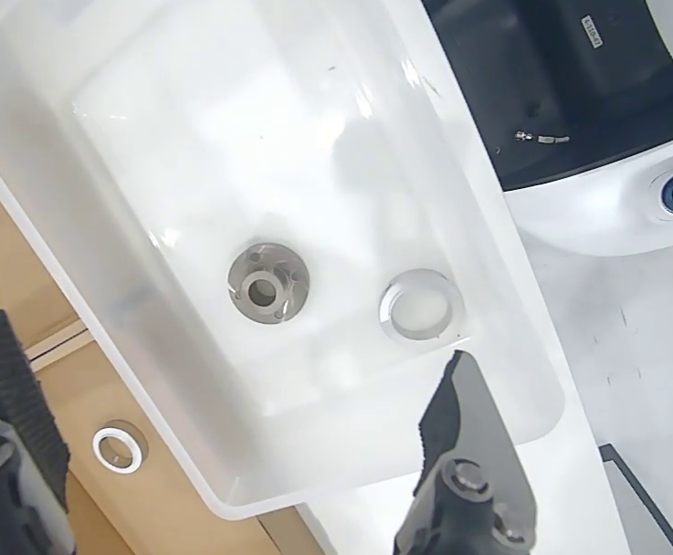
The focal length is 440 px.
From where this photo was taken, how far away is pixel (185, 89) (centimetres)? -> 27.5 cm
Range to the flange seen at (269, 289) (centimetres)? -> 29.0 cm
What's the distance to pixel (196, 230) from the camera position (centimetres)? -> 29.9 cm
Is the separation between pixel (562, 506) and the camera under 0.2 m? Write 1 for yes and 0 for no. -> 0
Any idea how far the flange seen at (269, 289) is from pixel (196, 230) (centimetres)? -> 6.8 cm
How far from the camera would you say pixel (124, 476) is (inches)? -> 14.4 in
